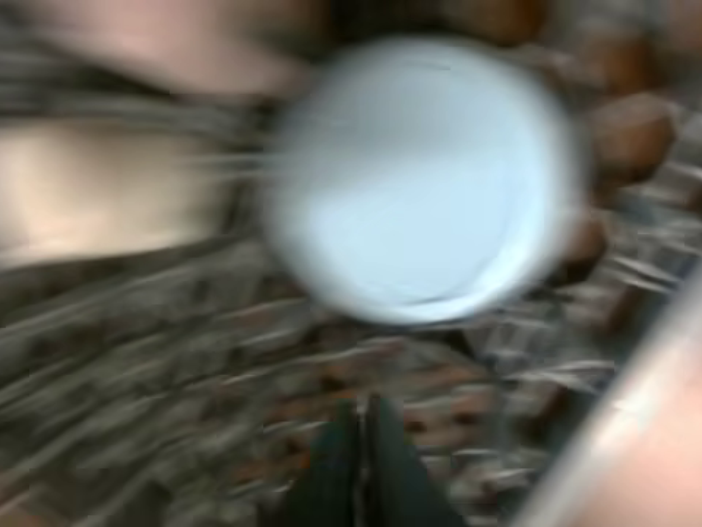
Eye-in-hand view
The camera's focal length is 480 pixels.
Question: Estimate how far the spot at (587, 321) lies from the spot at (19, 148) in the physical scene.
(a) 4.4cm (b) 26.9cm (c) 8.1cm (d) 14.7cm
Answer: b

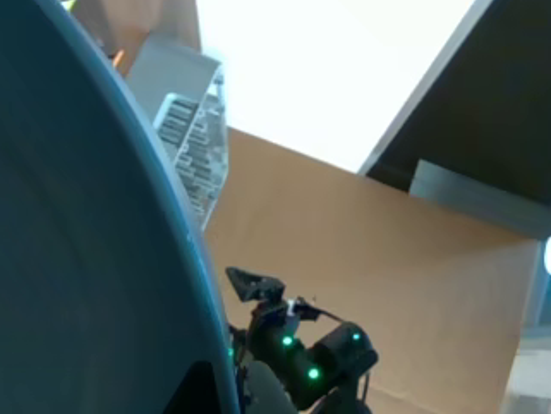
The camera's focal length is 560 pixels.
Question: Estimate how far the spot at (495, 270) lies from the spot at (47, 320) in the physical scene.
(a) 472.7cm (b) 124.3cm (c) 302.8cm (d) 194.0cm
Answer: b

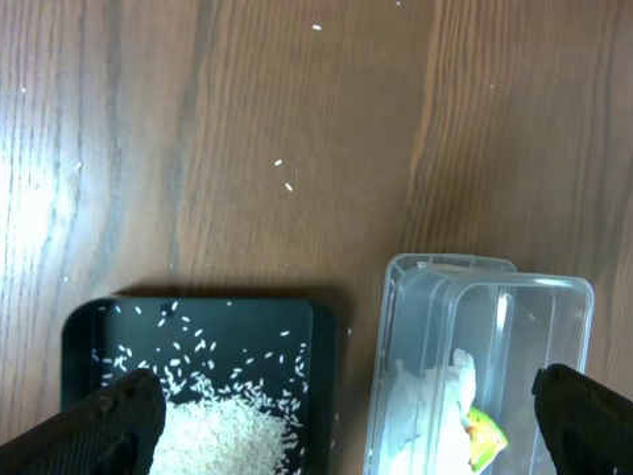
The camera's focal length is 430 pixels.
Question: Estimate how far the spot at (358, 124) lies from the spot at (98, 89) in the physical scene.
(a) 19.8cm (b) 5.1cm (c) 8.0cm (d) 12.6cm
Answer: a

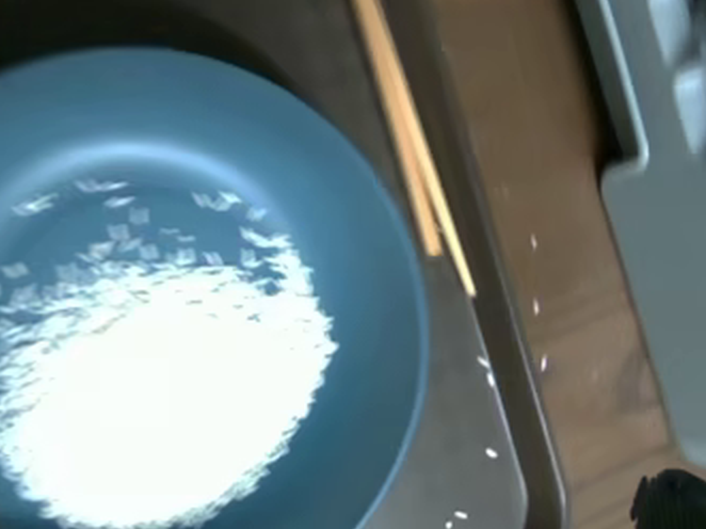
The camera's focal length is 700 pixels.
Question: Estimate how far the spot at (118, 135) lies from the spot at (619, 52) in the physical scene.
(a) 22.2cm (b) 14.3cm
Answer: a

